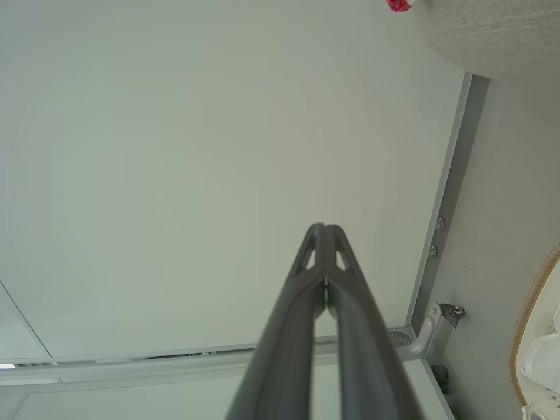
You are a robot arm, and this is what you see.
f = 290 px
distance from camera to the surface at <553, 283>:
332 mm
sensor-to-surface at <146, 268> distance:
814 mm
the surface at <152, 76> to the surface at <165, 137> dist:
121 mm
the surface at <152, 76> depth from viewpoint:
596 mm
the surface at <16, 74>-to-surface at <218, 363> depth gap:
279 mm
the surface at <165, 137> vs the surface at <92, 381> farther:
the surface at <92, 381>
